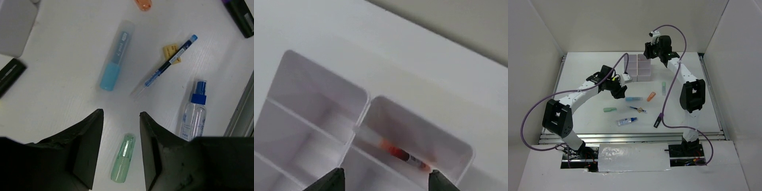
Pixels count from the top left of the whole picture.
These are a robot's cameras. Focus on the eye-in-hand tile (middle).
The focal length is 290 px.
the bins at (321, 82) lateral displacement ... Left 72 mm.
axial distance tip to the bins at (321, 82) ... 151 mm.
